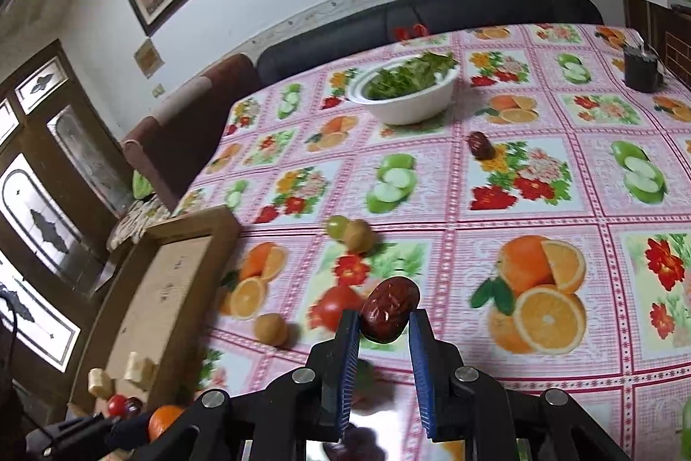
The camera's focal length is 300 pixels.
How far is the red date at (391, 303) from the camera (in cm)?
12.7
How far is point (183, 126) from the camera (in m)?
1.180
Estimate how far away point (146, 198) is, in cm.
195.1
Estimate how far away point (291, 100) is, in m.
0.503
